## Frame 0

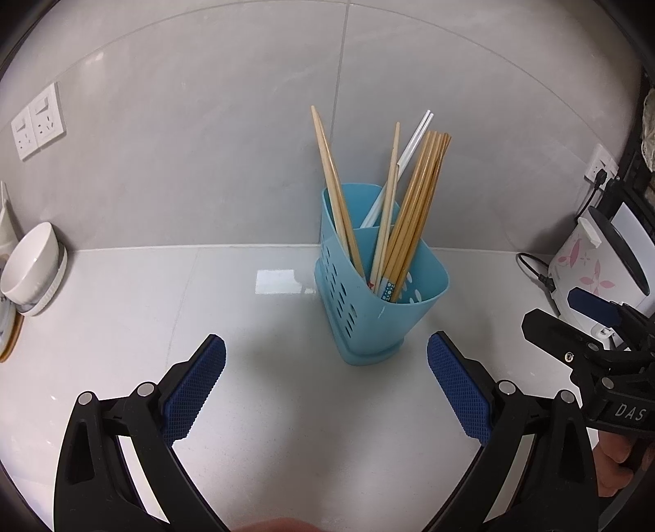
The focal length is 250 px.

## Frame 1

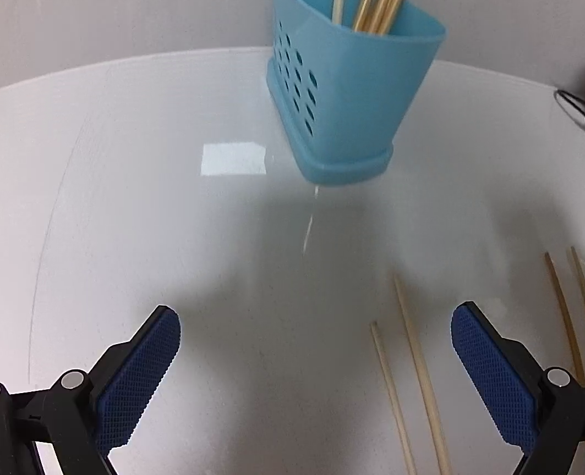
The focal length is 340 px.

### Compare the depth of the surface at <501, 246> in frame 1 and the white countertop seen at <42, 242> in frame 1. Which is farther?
The surface at <501, 246> in frame 1.

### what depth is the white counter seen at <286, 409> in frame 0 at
Approx. 231 millimeters.

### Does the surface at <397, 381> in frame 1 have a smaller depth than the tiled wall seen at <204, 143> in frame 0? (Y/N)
Y.

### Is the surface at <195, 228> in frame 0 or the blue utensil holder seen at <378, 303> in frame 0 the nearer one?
The blue utensil holder seen at <378, 303> in frame 0.

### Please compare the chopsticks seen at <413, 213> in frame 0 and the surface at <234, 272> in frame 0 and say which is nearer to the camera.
The chopsticks seen at <413, 213> in frame 0.

